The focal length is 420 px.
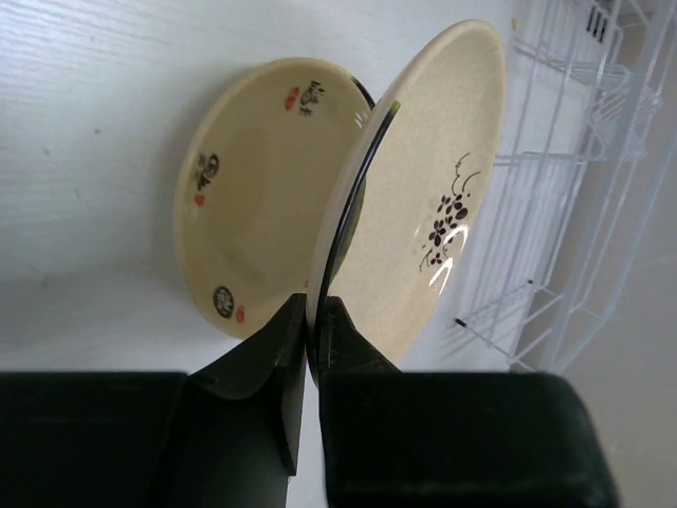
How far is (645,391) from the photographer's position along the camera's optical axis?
2.260 ft

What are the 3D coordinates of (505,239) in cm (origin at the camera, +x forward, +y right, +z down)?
(53.3, 22.5, -2.4)

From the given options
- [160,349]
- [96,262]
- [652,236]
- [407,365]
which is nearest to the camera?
[96,262]

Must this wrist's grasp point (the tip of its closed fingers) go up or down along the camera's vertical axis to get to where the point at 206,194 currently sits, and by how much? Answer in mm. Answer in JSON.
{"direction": "up", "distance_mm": 47}

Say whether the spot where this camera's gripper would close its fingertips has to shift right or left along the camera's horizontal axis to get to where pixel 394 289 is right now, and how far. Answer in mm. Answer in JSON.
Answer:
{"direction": "right", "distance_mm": 38}

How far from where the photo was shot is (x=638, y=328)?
0.682 meters

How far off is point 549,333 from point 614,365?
0.111 metres

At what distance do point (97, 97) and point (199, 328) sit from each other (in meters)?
0.127

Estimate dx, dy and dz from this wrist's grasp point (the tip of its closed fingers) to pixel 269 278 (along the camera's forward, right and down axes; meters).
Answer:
(0.109, -0.033, -0.004)

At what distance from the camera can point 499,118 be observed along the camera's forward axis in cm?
19.8

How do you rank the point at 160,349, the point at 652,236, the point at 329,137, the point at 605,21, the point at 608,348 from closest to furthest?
the point at 160,349, the point at 329,137, the point at 605,21, the point at 652,236, the point at 608,348

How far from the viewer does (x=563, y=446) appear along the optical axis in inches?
1.20

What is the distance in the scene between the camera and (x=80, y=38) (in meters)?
0.153

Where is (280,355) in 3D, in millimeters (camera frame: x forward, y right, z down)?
(90, -11, 21)

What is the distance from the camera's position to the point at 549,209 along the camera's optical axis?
624mm

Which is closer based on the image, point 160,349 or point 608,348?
point 160,349

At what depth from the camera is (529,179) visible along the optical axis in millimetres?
523

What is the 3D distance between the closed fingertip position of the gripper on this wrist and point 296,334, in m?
0.045

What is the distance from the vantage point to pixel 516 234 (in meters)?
0.557

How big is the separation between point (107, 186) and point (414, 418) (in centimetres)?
18.2

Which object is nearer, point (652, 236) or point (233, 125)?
point (233, 125)

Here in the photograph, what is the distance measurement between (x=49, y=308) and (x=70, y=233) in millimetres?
34

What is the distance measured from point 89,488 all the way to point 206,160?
173mm

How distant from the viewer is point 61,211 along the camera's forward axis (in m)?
0.167

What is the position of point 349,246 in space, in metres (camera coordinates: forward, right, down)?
(0.167, 0.008, -0.005)

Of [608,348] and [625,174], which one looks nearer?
[625,174]

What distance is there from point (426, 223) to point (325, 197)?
77mm
